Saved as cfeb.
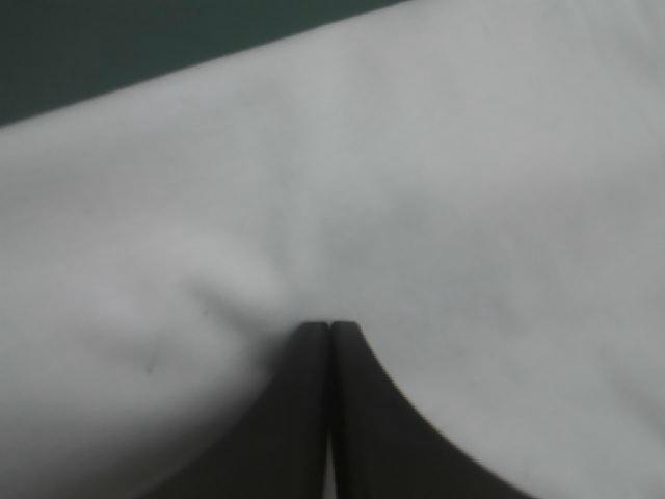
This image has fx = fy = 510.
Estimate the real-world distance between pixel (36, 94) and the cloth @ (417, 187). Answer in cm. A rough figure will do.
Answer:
10 centimetres
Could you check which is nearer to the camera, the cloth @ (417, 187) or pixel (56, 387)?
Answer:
pixel (56, 387)
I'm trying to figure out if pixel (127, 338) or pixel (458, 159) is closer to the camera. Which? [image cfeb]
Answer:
pixel (127, 338)
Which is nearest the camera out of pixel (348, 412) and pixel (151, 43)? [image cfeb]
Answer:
pixel (348, 412)
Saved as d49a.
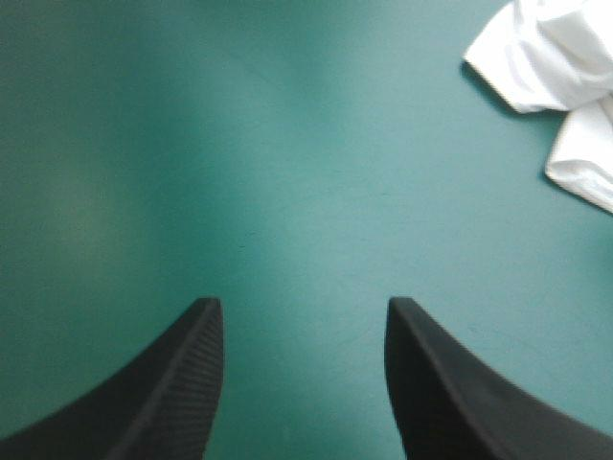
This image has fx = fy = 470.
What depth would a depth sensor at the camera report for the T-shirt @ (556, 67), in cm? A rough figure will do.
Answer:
42 centimetres
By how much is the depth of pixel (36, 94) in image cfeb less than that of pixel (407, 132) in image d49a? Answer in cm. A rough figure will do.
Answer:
29 centimetres
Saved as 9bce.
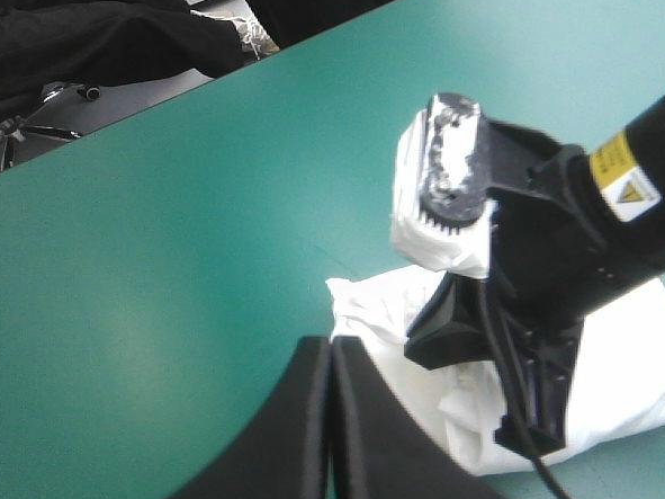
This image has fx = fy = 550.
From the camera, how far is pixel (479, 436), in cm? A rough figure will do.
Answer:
41 centimetres
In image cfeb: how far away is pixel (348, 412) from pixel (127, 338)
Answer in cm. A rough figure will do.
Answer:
6 centimetres
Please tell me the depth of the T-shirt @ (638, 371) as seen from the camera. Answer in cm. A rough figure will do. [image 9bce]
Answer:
41 centimetres
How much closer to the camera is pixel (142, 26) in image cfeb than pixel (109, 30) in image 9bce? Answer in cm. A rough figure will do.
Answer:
122 centimetres
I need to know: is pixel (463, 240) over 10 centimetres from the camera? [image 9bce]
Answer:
yes
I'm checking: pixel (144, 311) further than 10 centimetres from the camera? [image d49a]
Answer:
yes
